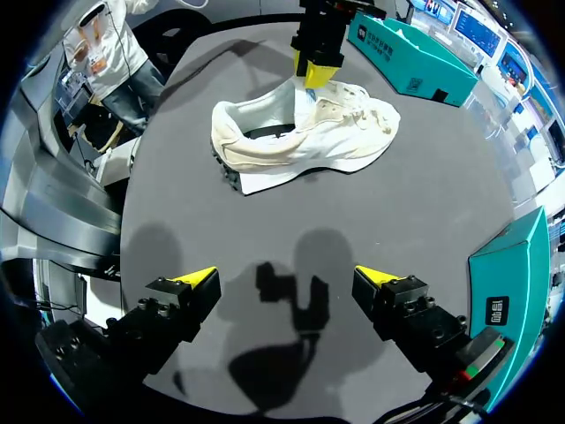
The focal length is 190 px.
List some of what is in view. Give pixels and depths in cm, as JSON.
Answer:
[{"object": "sneaker", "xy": [310, 133], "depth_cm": 19.0}]

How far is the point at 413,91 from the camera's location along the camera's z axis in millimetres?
324

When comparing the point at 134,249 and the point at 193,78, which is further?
the point at 193,78

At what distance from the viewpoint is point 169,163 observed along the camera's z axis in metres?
0.283

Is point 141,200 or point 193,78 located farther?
point 193,78

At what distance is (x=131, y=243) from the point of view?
23.3 centimetres

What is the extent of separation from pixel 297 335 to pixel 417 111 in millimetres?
497

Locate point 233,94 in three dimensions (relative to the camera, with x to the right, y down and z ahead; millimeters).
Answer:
(-113, -234, 341)

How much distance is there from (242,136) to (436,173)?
0.336 meters

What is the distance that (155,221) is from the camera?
0.247m

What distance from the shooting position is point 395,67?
1.013 ft

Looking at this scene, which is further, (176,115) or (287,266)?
(176,115)

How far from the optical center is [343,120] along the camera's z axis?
0.632 ft

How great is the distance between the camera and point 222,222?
245 mm

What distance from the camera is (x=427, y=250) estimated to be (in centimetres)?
21.9

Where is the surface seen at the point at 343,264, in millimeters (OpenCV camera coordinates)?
(73, 78, 221)

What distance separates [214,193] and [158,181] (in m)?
0.121

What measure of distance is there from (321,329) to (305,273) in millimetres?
79
